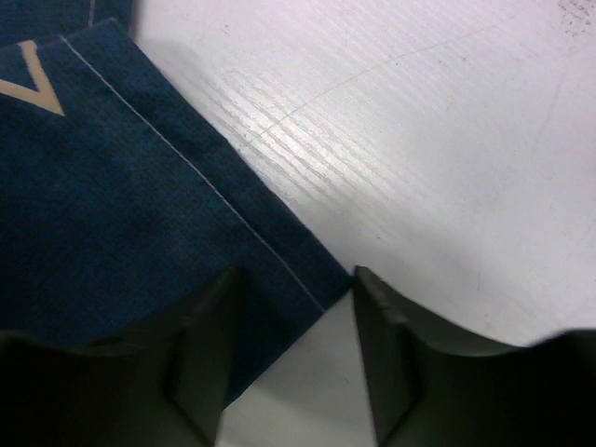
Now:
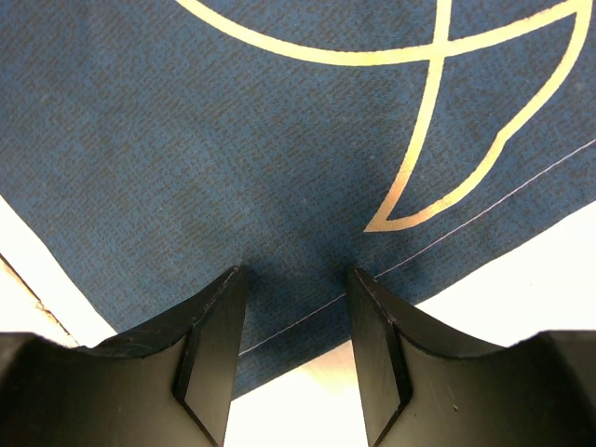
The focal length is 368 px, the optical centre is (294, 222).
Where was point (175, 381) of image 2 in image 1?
on the gripper
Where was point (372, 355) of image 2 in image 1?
on the gripper
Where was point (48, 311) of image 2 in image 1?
out of view
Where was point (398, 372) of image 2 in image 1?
on the gripper
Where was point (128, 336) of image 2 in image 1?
on the gripper
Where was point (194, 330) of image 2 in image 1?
on the gripper
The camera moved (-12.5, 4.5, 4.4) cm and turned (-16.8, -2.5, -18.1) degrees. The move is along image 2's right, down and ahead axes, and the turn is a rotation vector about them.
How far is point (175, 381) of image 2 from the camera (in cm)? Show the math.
Same point in image 1: it moves with the camera, so can't triangulate
Depth by eye ≈ 6.8 cm
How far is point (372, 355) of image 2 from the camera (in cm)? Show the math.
Same point in image 1: it moves with the camera, so can't triangulate
Depth by eye ≈ 9.6 cm
